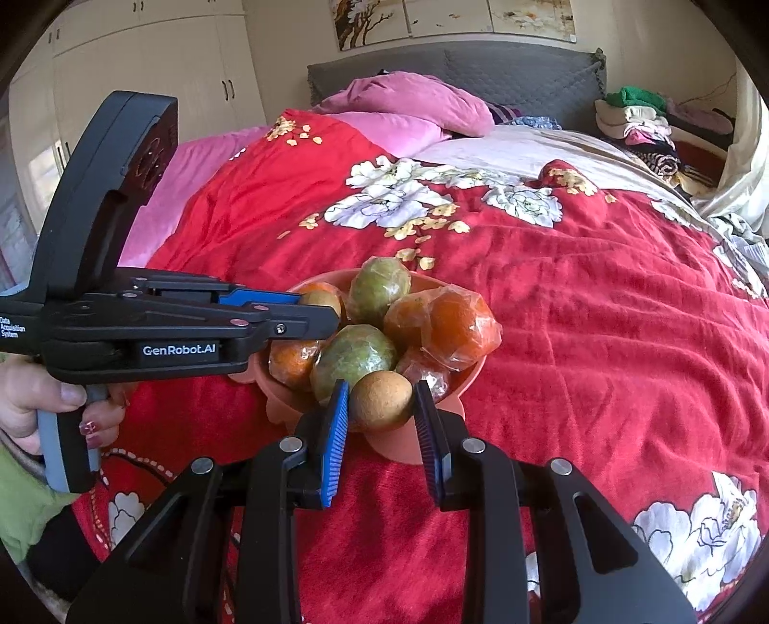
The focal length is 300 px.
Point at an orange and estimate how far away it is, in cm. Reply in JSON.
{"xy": [460, 332], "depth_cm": 12.7}
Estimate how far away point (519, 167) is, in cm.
51.8
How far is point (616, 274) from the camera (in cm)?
18.0
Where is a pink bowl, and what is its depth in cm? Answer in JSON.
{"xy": [399, 445], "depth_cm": 12.0}
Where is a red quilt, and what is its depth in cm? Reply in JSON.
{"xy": [631, 360], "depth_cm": 12.8}
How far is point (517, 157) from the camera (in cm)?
59.6
